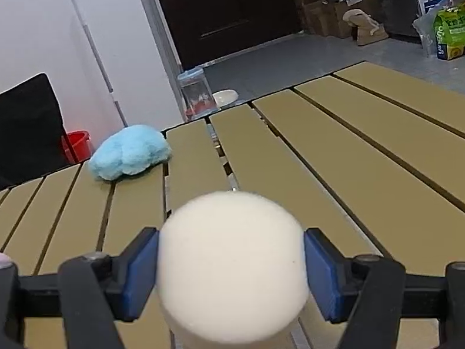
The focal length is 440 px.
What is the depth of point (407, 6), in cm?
239.8
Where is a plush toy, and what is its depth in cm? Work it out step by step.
Location: (137, 146)
Edge pixels: (90, 171), (162, 136)
Size in the image = sqrt((162 - 90)**2 + (171 - 136)**2) = 80 px
Actual size ~ 8.7 cm
Distance from the camera = focal length * actual size / size in the image = 440 * 8.7 / 80 = 47.8 cm
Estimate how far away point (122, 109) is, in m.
1.726
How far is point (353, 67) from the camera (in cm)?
56.8
